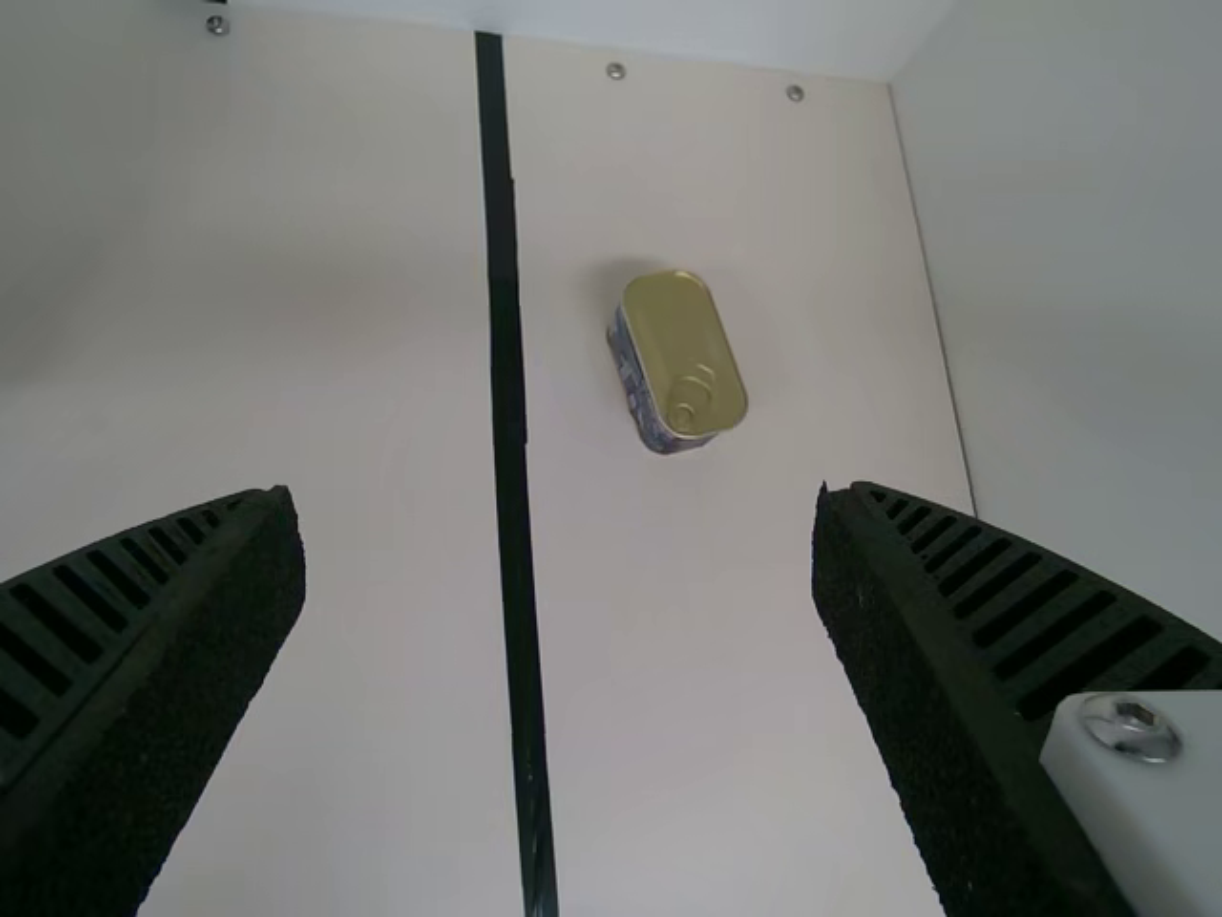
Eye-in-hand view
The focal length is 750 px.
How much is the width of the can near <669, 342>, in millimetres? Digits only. 66
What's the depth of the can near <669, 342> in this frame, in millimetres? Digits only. 427
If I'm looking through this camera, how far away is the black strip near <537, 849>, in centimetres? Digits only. 38.1
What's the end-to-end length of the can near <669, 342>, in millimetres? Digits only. 104
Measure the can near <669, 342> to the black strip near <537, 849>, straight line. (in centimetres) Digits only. 27.8
